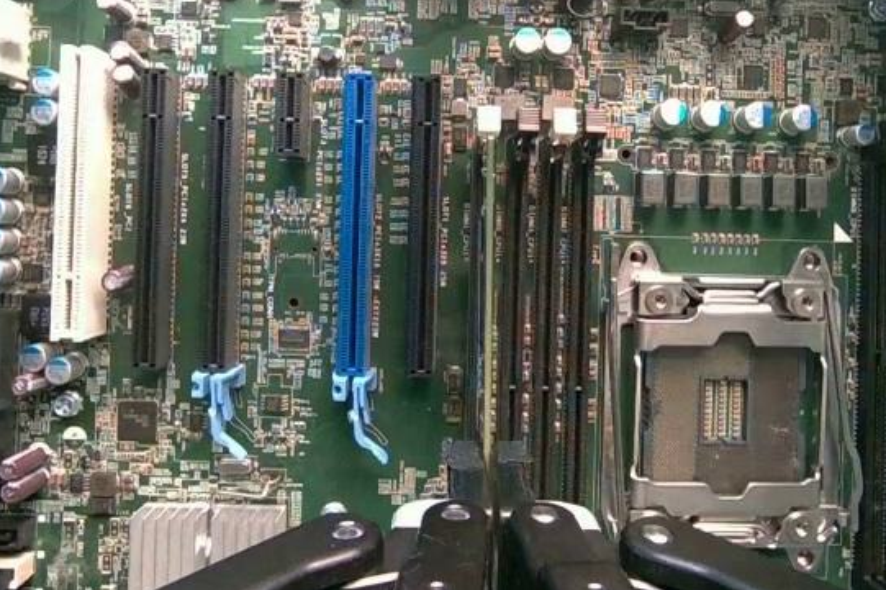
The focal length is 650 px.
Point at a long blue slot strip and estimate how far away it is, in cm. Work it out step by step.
Pixel: (352, 372)
Edges: (349, 74), (360, 446)
Size in pixels = √((360 − 349)² + (446 − 74)²) = 372 px
True size ≈ 10.9 cm
Depth = focal length × true size / size in pixels = 650 × 10.9 / 372 = 19.0 cm
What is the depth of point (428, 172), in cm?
19.8
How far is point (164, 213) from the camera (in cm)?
19.5
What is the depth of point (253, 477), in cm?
20.0
